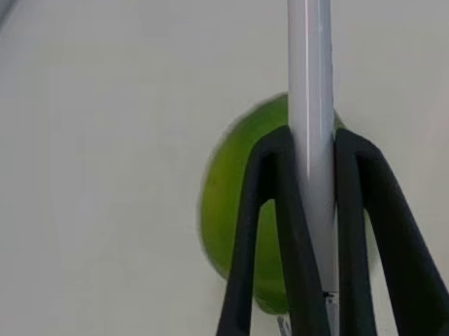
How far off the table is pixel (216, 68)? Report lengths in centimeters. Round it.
0

